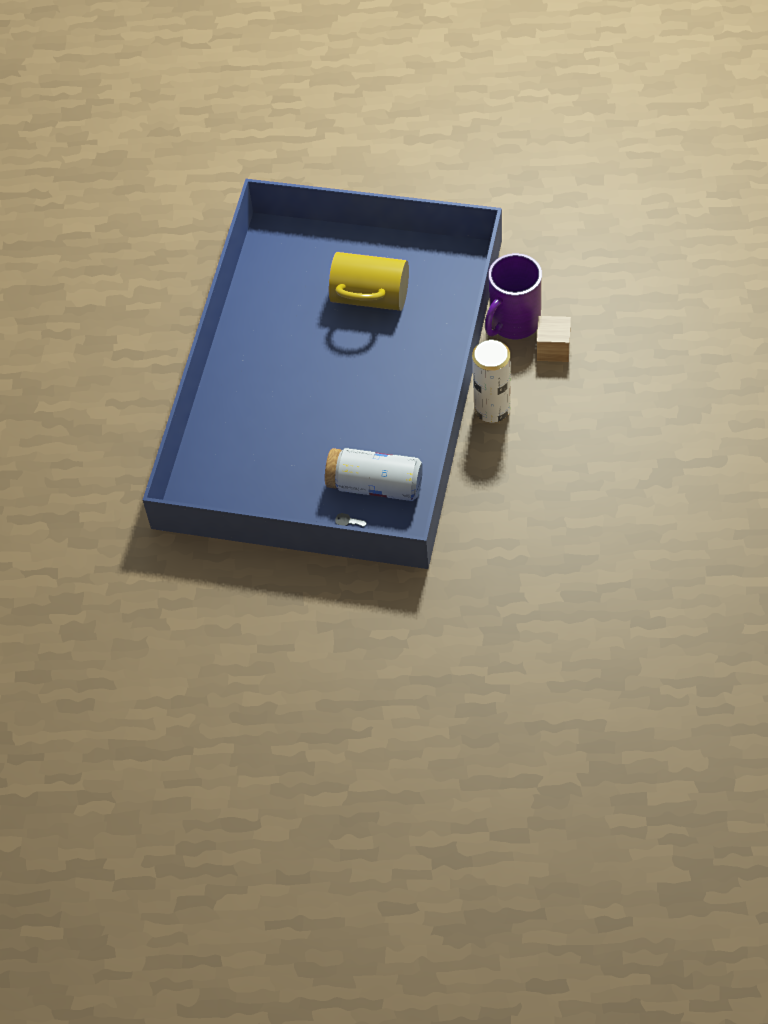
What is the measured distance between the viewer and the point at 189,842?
8.245 feet

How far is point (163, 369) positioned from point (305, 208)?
0.353 m

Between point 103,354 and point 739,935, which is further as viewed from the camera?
point 103,354

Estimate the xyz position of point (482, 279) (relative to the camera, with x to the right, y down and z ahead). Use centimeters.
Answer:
(14.5, -34.2, 289.0)

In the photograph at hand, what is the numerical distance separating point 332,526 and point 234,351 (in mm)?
401

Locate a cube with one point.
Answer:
(553, 338)

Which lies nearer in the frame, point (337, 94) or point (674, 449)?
point (674, 449)

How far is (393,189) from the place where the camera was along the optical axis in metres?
3.096

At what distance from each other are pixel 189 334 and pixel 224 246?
0.467 ft

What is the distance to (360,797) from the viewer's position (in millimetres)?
2533

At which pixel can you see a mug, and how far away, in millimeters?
(514, 297), 2839 millimeters

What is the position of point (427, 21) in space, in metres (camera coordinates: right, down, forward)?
(0.073, -0.823, 3.295)

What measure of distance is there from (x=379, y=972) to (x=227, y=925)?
201mm

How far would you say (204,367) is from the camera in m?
2.922

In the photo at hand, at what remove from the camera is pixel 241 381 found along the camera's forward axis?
9.530 ft

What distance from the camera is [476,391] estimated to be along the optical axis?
279.2cm

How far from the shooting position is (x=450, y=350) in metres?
2.913

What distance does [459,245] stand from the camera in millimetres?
3022

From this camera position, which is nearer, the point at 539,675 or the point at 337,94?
the point at 539,675
